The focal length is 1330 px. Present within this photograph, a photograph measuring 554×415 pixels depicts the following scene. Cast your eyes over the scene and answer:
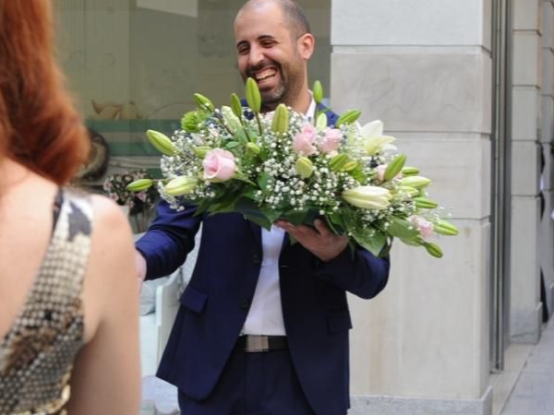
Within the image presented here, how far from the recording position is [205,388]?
4134 mm

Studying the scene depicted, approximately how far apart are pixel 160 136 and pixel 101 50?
168 inches

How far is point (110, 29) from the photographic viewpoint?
26.9ft

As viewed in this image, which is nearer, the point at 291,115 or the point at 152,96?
the point at 291,115

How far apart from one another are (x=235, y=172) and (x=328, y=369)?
744 millimetres

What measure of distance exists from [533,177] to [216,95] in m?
5.55

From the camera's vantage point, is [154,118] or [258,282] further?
[154,118]

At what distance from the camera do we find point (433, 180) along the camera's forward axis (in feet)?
24.1

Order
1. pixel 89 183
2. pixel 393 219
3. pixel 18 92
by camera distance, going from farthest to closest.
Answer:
pixel 89 183, pixel 393 219, pixel 18 92

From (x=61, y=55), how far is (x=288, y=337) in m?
1.98

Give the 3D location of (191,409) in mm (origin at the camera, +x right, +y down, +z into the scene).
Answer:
(-270, 637, 4225)

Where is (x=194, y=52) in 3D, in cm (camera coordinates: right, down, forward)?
(-50, -95, 809)

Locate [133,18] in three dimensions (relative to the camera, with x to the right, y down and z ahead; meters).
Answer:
(-0.89, -1.17, 8.23)

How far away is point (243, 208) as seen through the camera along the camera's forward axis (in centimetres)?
388

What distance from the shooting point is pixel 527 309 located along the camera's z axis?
13.1 metres

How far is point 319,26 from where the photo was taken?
7811 millimetres

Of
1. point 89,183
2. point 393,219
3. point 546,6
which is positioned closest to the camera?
point 393,219

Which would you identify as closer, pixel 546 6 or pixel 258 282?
pixel 258 282

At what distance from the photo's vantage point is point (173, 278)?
8.13 metres

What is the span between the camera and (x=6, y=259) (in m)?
1.94

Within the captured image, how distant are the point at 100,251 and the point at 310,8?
598 cm

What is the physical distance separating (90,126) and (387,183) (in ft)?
14.5

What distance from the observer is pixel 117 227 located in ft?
6.77
